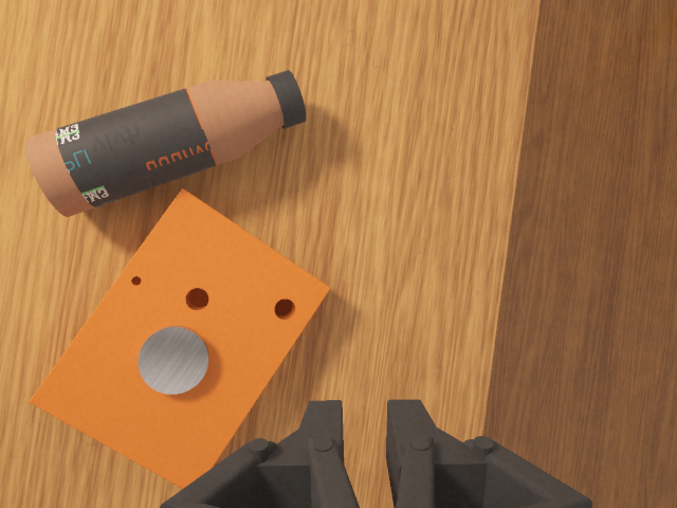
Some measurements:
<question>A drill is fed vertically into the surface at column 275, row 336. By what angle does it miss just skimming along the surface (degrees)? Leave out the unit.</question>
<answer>90</answer>
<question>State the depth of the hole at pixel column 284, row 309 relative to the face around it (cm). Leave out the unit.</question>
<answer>2</answer>
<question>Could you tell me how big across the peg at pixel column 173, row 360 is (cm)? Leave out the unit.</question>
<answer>4</answer>
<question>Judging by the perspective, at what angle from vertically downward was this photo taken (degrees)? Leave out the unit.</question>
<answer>11</answer>
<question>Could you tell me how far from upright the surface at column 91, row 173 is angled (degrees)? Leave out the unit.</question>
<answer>64</answer>
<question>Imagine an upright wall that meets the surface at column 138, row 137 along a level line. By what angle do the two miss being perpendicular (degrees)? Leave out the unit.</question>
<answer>1</answer>
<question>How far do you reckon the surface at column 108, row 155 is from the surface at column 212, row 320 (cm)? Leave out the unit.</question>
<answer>10</answer>
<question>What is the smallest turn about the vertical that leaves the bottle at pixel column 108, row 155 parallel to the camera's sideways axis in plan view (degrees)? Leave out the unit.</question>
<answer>21</answer>
